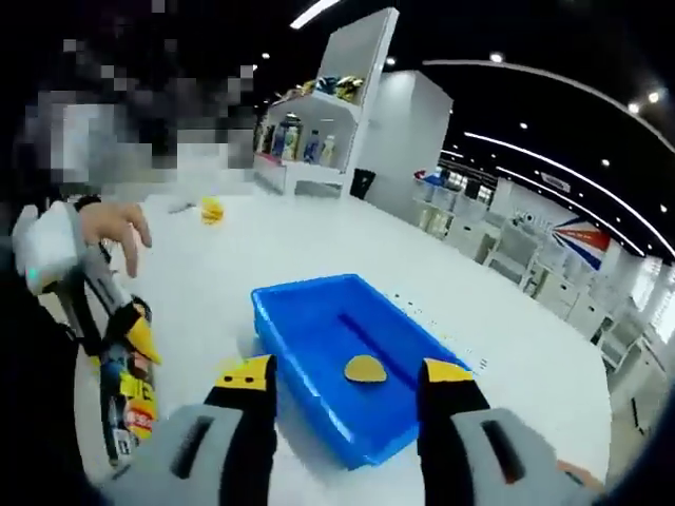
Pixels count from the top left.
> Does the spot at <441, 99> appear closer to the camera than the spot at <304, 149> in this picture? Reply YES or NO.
NO
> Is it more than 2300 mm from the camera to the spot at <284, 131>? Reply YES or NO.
NO
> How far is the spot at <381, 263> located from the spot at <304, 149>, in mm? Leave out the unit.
1086
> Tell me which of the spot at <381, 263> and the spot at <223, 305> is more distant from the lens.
spot at <381, 263>
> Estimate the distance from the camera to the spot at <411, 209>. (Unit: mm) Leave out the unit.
2826
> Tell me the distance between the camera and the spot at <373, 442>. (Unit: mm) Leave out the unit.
173
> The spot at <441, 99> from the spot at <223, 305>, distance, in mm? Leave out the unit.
3801
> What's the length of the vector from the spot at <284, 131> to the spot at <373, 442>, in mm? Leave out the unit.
1327
